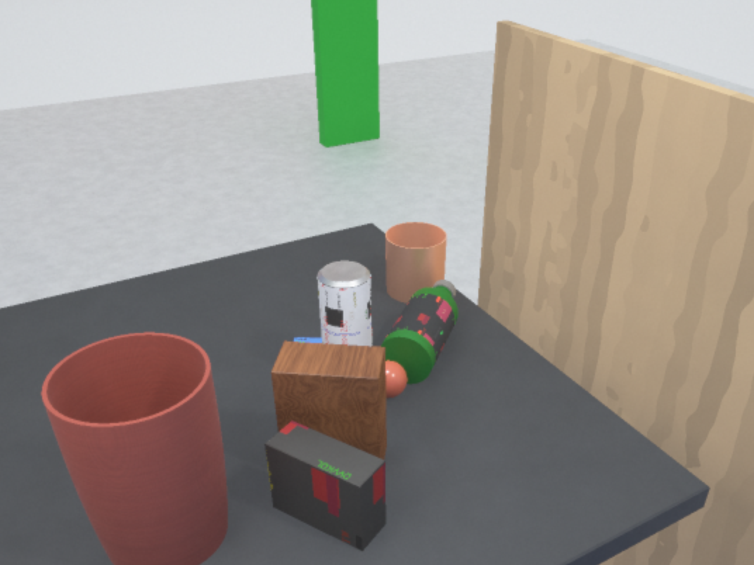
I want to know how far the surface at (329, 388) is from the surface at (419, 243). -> 16 in.
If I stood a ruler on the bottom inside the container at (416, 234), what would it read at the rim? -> 3 in.
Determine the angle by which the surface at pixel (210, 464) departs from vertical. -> 2°.
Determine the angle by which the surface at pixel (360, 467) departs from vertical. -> 90°.
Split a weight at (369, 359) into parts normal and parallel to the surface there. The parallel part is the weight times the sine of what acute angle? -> 0°.
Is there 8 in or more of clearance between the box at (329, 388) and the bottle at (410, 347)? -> No.
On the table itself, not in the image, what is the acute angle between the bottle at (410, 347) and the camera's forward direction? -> 20°.
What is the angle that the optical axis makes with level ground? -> 29°.
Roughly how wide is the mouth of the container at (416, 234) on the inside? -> 3 in.
